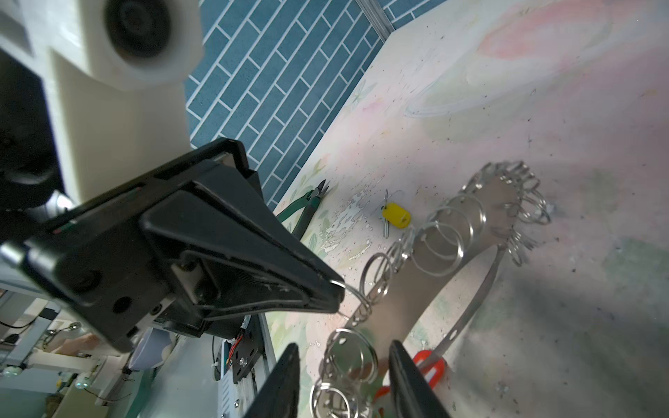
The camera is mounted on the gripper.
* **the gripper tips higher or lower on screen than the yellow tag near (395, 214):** lower
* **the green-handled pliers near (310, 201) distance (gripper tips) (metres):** 0.39
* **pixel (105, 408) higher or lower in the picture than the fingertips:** lower
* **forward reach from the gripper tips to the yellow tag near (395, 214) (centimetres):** 20
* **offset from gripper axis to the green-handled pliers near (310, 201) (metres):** left 0.05 / down 0.10
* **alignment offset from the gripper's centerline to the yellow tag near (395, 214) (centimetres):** right 7 / down 4
